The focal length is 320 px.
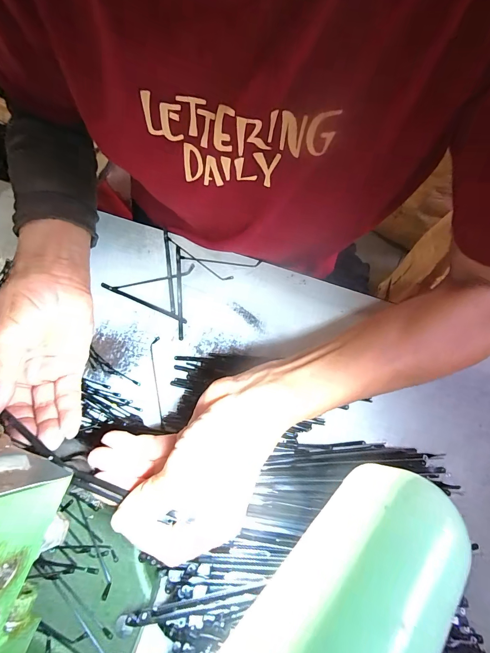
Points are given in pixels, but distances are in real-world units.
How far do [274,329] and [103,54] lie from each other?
227 millimetres

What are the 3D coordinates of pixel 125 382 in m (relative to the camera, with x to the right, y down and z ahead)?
(-0.109, 0.051, 0.289)

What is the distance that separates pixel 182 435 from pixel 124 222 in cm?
25.7

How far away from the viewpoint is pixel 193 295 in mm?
312

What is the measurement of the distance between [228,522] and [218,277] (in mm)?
213

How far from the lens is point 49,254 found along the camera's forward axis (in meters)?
0.245

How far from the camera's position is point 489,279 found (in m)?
0.216

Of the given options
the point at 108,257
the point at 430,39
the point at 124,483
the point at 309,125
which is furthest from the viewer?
the point at 108,257

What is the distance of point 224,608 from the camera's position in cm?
19.7

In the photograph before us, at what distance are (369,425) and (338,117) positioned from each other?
0.228 m

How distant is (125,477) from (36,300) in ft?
0.452

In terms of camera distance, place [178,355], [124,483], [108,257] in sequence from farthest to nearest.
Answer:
[108,257] > [178,355] > [124,483]

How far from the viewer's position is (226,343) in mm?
297

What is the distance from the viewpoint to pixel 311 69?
15.6 centimetres

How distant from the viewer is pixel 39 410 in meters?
0.233

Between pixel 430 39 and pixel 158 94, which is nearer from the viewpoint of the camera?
pixel 430 39

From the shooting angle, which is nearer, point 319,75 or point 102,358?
point 319,75

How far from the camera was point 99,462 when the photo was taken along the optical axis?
0.209m

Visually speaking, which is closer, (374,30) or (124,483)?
(374,30)

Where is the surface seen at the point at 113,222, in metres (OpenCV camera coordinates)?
(-0.142, -0.113, 0.340)

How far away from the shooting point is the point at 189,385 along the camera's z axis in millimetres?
287

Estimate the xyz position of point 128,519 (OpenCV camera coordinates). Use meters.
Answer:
(-0.067, 0.111, 0.181)

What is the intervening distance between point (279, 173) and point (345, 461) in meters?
0.226
